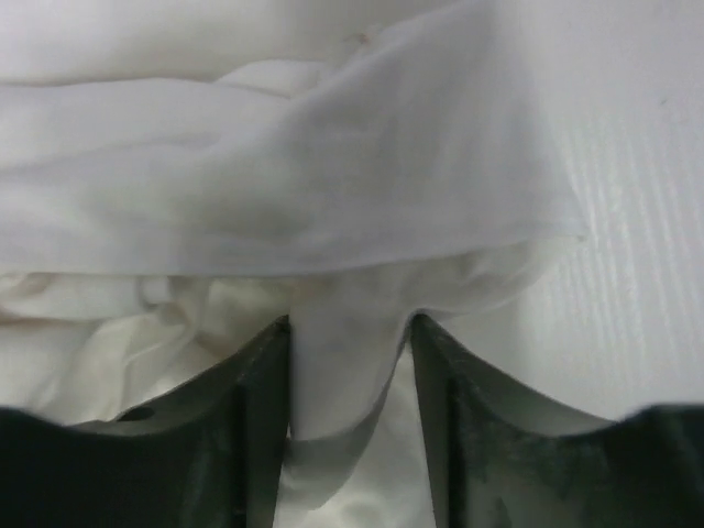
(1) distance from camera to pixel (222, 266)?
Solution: I'd estimate 13.3 centimeters.
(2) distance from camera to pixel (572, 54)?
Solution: I'd estimate 13.8 centimeters.
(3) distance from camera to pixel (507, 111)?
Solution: I'd estimate 13.5 centimeters.
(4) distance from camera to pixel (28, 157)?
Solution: I'd estimate 14.0 centimeters.
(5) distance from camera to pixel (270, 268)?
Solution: I'd estimate 13.3 centimeters.
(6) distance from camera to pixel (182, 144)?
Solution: I'd estimate 13.5 centimeters.
